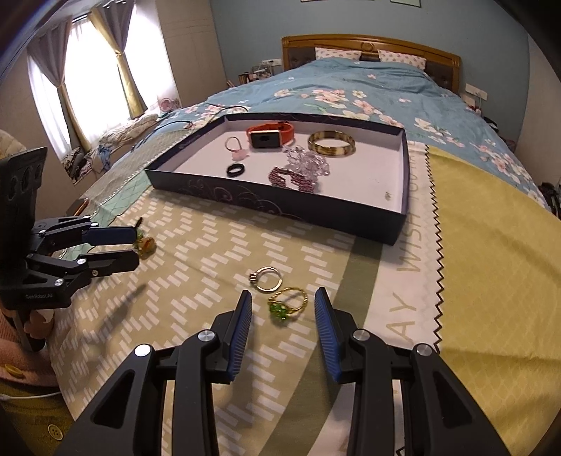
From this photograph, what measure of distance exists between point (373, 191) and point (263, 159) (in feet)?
0.449

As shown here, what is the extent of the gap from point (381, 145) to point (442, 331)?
24.3 cm

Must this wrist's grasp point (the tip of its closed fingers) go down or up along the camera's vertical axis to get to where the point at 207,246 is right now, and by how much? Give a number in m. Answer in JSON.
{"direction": "up", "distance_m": 0.033}

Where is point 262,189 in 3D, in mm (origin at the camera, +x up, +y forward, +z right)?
(42, 167, -15)

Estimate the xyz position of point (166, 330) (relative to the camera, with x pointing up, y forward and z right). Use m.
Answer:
(-0.061, 0.127, -0.081)

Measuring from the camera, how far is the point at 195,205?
0.702ft

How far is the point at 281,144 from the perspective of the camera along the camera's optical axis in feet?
0.857

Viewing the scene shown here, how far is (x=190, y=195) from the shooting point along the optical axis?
0.739ft

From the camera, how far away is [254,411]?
0.297 ft

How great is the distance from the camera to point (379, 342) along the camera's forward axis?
7.1 centimetres

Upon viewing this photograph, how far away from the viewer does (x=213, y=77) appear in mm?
2050

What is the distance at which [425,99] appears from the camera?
76.9 cm

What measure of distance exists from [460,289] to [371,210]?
9.2 centimetres

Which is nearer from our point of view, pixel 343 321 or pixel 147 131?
pixel 343 321

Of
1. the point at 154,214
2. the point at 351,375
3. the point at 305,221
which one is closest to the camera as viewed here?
the point at 351,375

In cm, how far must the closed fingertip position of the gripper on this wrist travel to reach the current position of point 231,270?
4.8

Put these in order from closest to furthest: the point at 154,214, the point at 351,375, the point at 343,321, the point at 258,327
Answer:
the point at 351,375, the point at 343,321, the point at 258,327, the point at 154,214

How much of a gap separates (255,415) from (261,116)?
371 millimetres

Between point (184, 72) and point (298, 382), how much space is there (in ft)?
9.187

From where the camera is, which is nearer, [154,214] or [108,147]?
[154,214]

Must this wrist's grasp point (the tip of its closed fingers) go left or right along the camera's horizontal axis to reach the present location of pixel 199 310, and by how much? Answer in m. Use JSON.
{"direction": "left", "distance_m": 0.058}

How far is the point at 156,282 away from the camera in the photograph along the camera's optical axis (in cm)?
15.5

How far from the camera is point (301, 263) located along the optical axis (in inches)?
5.95

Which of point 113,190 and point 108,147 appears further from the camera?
point 108,147

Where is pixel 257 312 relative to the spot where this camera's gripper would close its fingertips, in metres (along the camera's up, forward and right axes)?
(-0.007, 0.002, -0.017)

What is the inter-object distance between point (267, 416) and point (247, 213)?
6.34 inches

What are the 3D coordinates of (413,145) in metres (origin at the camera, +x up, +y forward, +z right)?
(0.136, 0.238, 0.185)
